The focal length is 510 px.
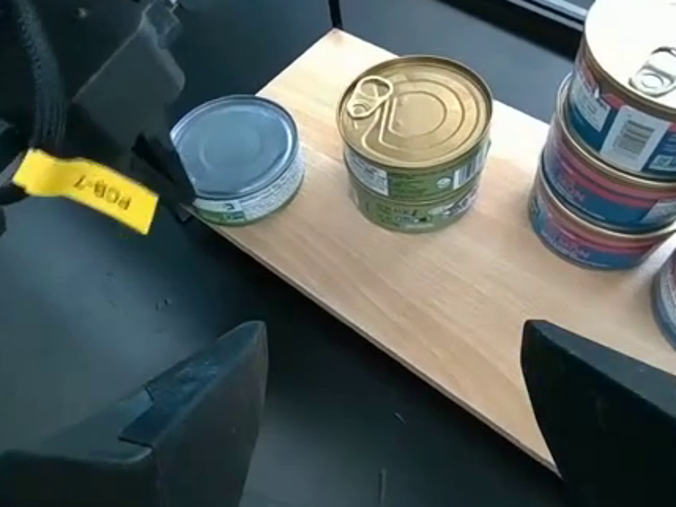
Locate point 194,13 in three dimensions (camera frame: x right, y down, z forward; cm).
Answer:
(-14.7, -24.7, 53.1)

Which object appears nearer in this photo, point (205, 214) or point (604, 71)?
point (604, 71)

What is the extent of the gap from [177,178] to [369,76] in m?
0.123

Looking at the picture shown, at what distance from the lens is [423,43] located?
469mm

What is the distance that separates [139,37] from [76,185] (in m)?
0.067

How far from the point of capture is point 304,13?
1.681 feet

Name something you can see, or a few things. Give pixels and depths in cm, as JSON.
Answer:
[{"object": "yellow tag", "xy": [85, 194], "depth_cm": 21.5}, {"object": "gold-lidded tin", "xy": [415, 144], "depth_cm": 26.9}]

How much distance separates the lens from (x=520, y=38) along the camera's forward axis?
45.8cm

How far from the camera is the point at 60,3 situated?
0.181m

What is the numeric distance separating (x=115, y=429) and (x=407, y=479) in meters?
0.260

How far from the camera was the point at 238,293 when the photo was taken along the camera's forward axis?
36.1cm

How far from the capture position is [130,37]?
0.589ft

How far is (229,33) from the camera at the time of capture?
0.508 metres

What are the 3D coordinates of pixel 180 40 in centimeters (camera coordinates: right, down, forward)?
(-15.6, -21.1, 51.2)

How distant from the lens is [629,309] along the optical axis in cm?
27.8

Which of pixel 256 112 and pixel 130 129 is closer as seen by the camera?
pixel 130 129

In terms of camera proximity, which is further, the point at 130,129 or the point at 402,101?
the point at 402,101

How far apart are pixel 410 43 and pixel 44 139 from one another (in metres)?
0.366
